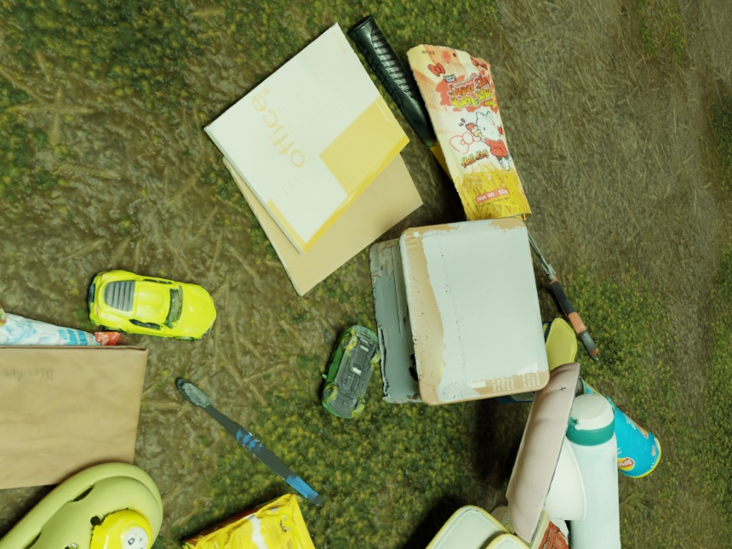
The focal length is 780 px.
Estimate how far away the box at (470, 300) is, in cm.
80.3
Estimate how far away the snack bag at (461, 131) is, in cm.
88.3
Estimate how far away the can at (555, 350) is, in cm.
94.7
